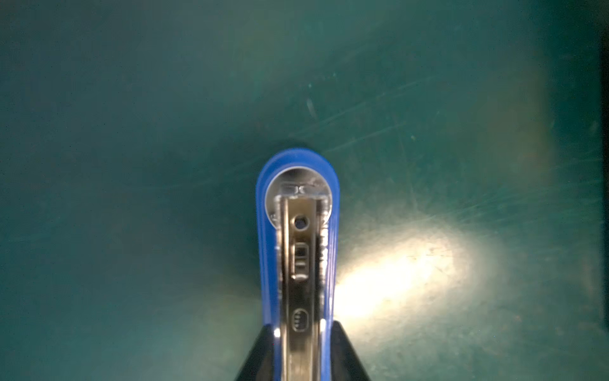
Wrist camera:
Operator: quick q: the spot at pixel (132, 142) under 0.04 m from the cam?
Robot: nope
Operator: What is the depth value of the spot at pixel (96, 57)?
Robot: 0.087 m
Operator: Give the depth of the spot at pixel (240, 293) relative to the camera.
Robot: 0.110 m
Operator: From the viewpoint of this shot, is the spot at pixel (137, 276) under 0.046 m away?
Robot: nope
Operator: Report the point-to-point distance between the spot at pixel (132, 142) and the spot at pixel (137, 276).
Robot: 0.061 m
Operator: Estimate depth: the spot at pixel (424, 146).
Robot: 0.096 m
